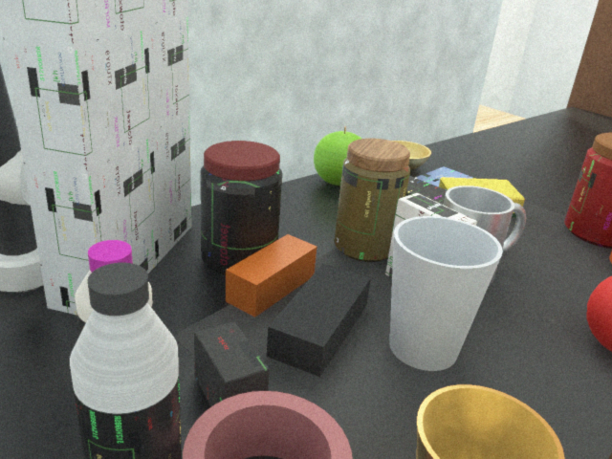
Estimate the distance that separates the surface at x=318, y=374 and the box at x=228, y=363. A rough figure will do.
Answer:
94 millimetres
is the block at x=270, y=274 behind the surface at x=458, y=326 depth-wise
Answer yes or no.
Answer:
yes
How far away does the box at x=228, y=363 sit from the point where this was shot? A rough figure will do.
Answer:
The depth is 408 millimetres.
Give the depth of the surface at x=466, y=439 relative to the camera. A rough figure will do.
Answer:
Depth: 376 millimetres.
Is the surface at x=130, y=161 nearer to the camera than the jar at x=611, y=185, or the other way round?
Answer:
The surface at x=130, y=161 is closer.
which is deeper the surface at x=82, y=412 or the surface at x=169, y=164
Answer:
The surface at x=169, y=164, I'd say.
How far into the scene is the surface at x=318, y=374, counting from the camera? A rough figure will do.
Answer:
It's about 470 millimetres away.
